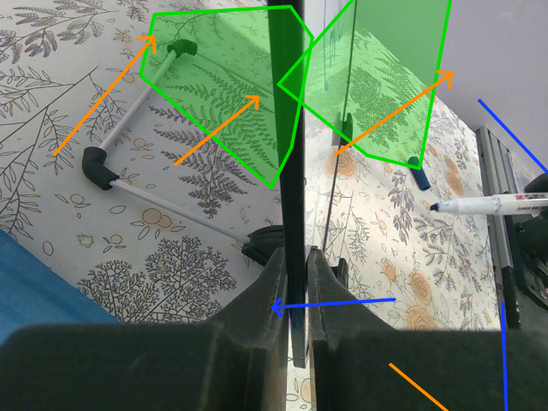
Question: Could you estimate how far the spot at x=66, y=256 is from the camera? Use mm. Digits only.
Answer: 179

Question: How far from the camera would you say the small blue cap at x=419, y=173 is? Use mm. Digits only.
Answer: 420

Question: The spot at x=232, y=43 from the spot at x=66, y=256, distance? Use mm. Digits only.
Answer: 259

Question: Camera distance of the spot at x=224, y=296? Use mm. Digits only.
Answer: 209

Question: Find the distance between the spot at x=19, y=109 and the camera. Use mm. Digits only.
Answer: 207

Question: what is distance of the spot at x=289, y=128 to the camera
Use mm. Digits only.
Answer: 79

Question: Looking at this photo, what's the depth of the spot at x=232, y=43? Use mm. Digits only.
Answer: 357

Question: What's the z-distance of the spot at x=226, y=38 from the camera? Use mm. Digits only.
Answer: 357

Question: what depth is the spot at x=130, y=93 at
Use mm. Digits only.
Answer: 254

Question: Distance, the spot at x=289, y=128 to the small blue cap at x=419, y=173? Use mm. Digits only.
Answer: 381

